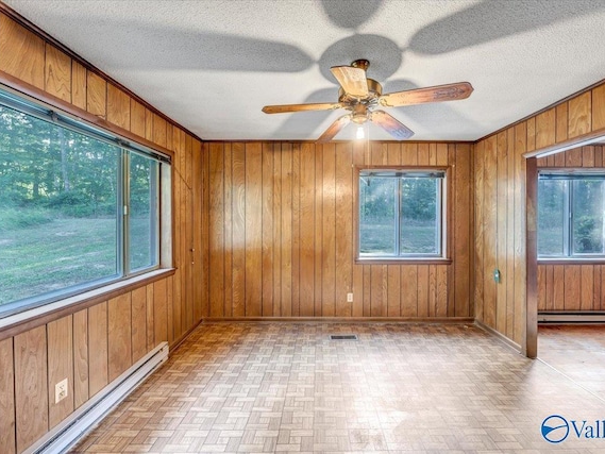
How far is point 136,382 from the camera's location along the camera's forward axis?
2.62m

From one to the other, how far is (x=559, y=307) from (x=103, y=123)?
5537mm

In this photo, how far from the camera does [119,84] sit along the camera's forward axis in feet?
8.07

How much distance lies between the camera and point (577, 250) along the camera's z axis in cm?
433

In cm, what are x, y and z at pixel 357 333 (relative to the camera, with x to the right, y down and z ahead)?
(68, 129, 383)

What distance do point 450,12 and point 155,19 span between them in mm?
1486

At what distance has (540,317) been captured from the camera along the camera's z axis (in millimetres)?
4137

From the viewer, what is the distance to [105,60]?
2083mm

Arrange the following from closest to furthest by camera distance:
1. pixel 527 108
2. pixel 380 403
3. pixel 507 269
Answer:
1. pixel 380 403
2. pixel 527 108
3. pixel 507 269

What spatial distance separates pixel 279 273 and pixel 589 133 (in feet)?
11.3

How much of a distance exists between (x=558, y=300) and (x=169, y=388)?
15.8 ft

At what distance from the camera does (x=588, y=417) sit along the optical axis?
2.13m

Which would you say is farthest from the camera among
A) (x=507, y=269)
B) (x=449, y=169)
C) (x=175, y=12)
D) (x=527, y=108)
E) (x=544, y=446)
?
(x=449, y=169)

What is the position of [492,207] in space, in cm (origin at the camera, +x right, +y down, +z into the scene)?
(231, -23, 378)

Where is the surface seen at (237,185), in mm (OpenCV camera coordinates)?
(-867, -557, 4270)

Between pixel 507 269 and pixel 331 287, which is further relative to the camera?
pixel 331 287

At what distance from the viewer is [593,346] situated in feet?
11.1

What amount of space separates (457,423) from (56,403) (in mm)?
2525

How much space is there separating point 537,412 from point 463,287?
2121mm

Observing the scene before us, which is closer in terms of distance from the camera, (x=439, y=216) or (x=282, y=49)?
(x=282, y=49)

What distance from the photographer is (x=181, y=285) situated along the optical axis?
3.64 m

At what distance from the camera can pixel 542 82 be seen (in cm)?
232
